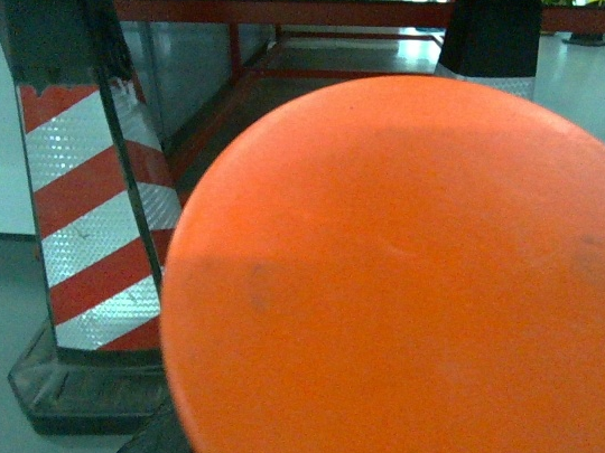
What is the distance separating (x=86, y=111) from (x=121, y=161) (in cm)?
7.2

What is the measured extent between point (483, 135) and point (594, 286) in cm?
2.9

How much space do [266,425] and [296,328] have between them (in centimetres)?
1.3

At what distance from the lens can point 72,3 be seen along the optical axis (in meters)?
0.513

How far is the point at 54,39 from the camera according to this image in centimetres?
52.5

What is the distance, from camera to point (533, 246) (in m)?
0.066

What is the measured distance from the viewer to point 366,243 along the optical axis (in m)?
0.067

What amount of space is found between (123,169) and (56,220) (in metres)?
0.122

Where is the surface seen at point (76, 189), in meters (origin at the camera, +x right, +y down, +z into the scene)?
(-0.295, -0.048, 0.600)

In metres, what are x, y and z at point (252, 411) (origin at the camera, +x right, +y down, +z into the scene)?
(-0.007, 0.025, 0.061)

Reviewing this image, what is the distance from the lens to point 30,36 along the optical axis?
0.521 metres

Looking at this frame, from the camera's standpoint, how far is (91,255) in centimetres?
64.2

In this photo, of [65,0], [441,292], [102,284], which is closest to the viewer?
[441,292]

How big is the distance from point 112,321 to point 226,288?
0.696 metres

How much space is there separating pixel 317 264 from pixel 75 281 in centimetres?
68.2

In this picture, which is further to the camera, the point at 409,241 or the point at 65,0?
the point at 65,0

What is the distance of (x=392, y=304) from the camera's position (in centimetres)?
6.4

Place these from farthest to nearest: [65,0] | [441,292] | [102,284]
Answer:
[102,284]
[65,0]
[441,292]

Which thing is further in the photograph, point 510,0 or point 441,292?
point 510,0

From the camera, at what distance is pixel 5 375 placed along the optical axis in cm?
80.6

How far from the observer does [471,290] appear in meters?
0.064

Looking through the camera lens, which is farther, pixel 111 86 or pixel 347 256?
pixel 111 86

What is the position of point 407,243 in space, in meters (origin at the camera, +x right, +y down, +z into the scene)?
(0.015, 0.003, 0.066)
